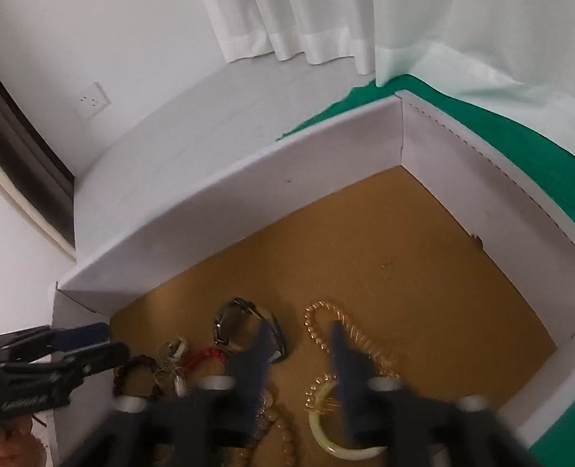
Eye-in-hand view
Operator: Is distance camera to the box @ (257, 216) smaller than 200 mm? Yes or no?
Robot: No.
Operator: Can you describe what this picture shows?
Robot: A shallow white-sided container with a brown bottom holds bracelets, beaded strands and what looks like a watch, with dark, blurry gripper parts in the foreground and white curtains behind.
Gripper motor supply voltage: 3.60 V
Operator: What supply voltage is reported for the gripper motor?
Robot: 3.60 V
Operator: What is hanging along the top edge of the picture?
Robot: It is a white curtain.
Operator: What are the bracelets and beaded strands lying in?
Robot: A white-sided box
